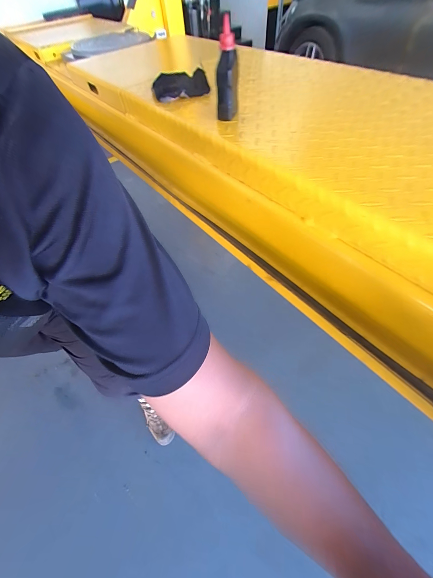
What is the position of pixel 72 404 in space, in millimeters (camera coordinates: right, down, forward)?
(-730, 583, 1251)

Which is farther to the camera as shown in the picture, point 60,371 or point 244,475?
point 60,371

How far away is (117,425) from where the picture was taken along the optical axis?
1.202 meters

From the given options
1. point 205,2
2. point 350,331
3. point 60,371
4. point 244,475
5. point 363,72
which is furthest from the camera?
point 205,2

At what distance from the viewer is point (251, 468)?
0.672 feet

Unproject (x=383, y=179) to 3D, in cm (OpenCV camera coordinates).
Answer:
(24.2, -15.9, 35.7)

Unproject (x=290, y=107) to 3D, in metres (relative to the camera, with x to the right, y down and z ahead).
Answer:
(0.169, -0.413, 0.561)

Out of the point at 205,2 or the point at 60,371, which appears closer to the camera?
the point at 60,371

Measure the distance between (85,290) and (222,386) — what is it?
0.408 feet

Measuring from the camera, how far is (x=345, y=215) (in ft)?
1.131

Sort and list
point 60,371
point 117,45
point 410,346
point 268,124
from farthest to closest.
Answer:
point 60,371, point 117,45, point 268,124, point 410,346

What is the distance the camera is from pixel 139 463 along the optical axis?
3.487 feet

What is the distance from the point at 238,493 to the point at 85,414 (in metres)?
0.818

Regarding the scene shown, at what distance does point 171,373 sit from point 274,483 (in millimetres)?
127

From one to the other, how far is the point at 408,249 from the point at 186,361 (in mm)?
301

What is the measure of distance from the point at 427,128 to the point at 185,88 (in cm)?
51.6

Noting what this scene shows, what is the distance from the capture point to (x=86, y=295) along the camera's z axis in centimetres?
16.3

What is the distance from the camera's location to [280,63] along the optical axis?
75.1 centimetres

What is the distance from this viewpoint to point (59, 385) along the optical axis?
1.283 m

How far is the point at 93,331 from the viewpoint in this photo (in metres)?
0.174

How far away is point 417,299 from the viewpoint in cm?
31.9

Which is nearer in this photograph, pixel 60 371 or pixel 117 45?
pixel 117 45

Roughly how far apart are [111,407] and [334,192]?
1343mm
